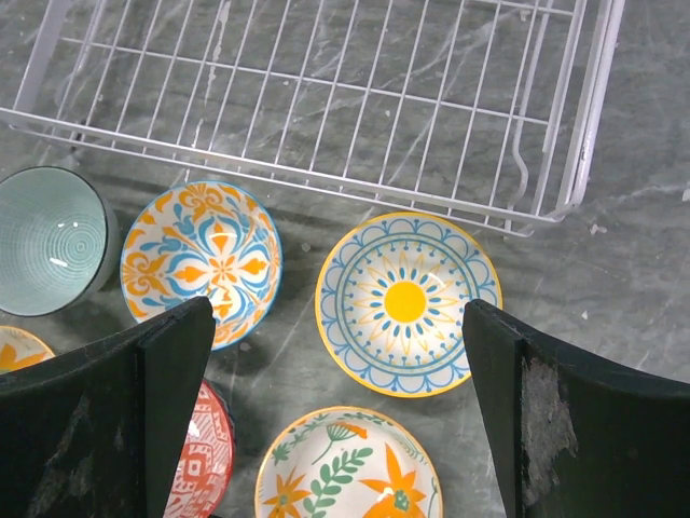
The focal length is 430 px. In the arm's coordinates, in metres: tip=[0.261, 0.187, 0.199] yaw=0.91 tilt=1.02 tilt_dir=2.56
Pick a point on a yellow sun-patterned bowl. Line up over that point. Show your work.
Yellow sun-patterned bowl: at (406, 302)
Spot straight below the gripper: (379, 307)
Gap right in the picture ≈ 0.021 m
Gap up in the picture ≈ 0.004 m
Picture right, in the arm's axes = (cos(yaw), sin(yaw)) = (cos(0.91), sin(0.91)) = (0.614, 0.790)
Picture up, in the arm's axes = (-sin(yaw), cos(yaw)) = (-0.790, 0.614)
Move = gap right × picture right + gap up × picture up = 0.021 × (0.614, 0.790) + 0.004 × (-0.790, 0.614) = (0.010, 0.019) m
Target = tip + move = (0.261, 0.187) + (0.010, 0.019) = (0.271, 0.206) m
Length of the move = √(0.010² + 0.019²) = 0.021 m
Lined up already (within 0.02 m)? 0.021 ≥ 0.02, so no
